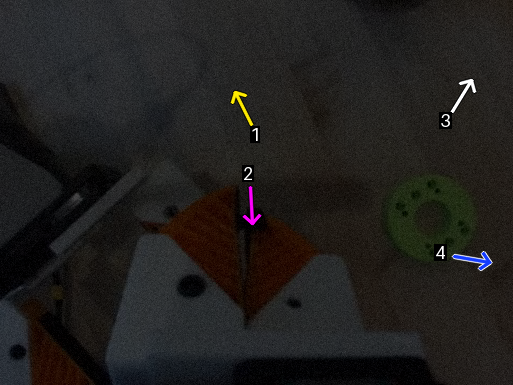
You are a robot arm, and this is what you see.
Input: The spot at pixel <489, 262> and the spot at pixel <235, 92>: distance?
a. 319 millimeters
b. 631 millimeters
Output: a
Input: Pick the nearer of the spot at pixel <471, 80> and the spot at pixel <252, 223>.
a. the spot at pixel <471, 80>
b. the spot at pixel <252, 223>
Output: b
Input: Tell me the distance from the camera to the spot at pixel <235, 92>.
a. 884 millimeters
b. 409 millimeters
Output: b
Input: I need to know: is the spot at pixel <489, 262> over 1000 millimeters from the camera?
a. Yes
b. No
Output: b
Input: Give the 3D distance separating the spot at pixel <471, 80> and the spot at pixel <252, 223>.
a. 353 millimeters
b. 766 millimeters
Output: a
